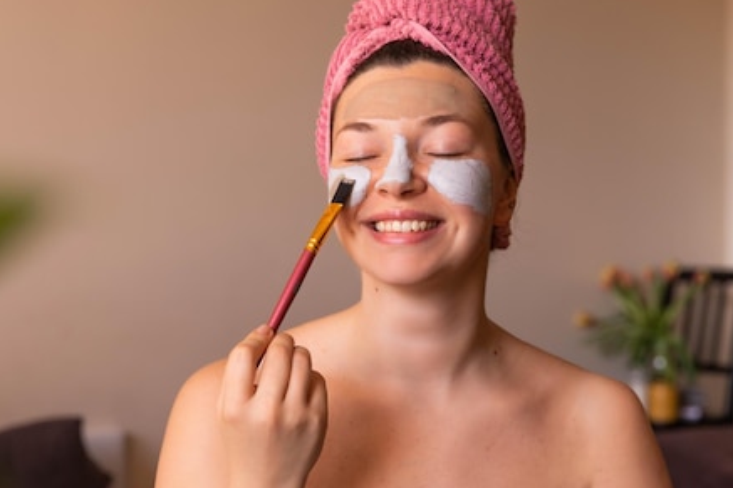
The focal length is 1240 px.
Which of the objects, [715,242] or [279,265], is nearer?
[279,265]

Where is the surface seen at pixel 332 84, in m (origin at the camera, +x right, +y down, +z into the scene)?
(-0.03, -0.16, 1.27)

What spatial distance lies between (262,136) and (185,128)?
9.8 inches

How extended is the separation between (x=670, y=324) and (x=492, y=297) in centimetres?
71

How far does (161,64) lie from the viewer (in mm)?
3224

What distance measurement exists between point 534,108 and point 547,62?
171 mm

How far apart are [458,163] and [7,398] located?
82.7 inches

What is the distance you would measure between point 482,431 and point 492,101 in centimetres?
33

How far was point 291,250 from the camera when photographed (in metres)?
3.51

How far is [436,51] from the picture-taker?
122 cm

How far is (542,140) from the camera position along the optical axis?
13.4 ft

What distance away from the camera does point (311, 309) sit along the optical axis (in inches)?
136

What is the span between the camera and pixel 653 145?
452 cm

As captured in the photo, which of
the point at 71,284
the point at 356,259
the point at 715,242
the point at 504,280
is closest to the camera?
the point at 356,259

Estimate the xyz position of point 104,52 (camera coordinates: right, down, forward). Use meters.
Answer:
(-0.66, -0.48, 3.13)

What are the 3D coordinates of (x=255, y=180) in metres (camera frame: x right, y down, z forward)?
(-0.30, -0.17, 3.41)

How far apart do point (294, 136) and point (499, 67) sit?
2293mm

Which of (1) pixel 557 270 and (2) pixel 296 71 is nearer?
(2) pixel 296 71

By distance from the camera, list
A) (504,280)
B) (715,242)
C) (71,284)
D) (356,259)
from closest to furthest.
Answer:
(356,259) → (71,284) → (504,280) → (715,242)

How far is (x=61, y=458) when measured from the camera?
9.14ft

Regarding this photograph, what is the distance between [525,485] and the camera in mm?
1198

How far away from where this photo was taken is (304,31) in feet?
11.5
